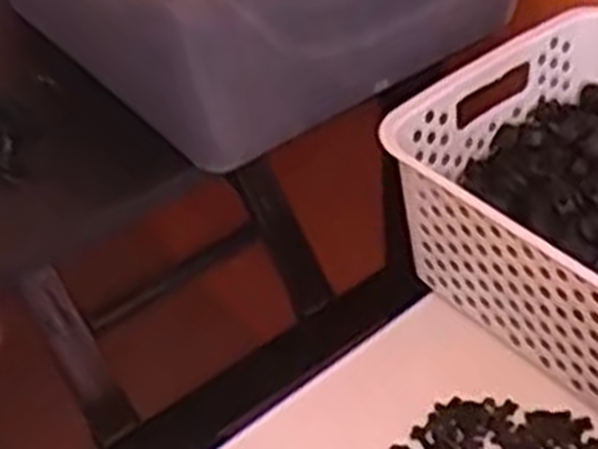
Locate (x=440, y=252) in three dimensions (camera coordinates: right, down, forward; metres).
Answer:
(0.082, 0.017, 0.621)

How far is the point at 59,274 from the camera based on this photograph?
0.709 meters

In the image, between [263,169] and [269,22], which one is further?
[263,169]

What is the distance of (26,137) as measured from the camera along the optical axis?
2.070 ft

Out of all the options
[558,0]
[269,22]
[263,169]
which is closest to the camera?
[269,22]

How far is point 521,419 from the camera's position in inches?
23.34

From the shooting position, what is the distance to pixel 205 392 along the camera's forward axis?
78.2cm

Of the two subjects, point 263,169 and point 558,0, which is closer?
point 558,0

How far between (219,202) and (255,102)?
0.177m

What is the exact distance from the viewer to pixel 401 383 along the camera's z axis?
61.6 centimetres

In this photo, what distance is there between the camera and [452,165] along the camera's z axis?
662mm

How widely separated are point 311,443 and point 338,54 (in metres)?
0.221

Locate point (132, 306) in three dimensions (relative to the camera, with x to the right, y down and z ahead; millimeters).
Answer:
(-112, 56, 758)

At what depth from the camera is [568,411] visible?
59.3cm

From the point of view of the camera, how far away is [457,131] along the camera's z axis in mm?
652

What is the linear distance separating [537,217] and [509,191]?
1.40 inches

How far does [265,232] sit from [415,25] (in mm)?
220

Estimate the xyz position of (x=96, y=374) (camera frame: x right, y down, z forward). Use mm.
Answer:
(-139, 103, 773)

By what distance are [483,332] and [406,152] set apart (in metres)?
0.117

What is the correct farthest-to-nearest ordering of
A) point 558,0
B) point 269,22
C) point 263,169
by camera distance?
point 263,169, point 558,0, point 269,22

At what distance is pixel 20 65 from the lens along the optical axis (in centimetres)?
69.2

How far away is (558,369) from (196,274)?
0.950 feet
